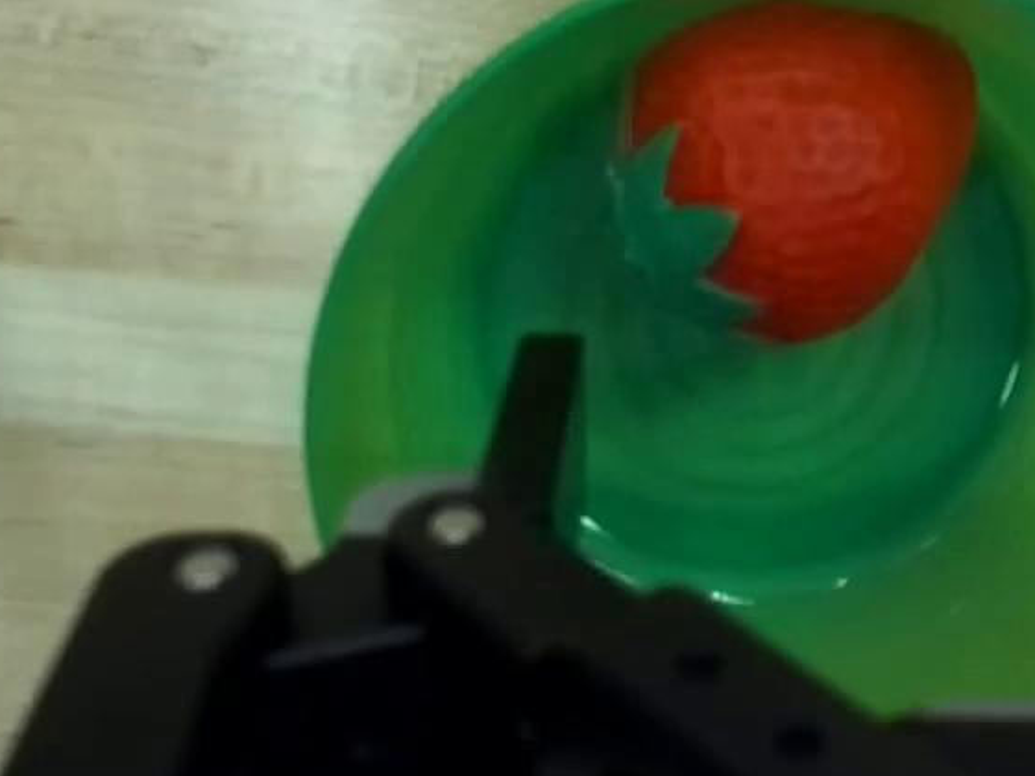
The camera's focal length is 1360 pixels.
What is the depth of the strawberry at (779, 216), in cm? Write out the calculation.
Actual size ≈ 4.5 cm
Opposite edges: (755, 335), (824, 6)
Size in pixels = sqrt((824 - 755)^2 + (335 - 6)^2) = 336 px
Distance from the camera = focal length * actual size / size in pixels = 1360 * 4.5 / 336 = 18.2 cm
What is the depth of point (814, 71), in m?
0.173
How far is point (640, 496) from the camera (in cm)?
21.5
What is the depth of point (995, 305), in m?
0.209
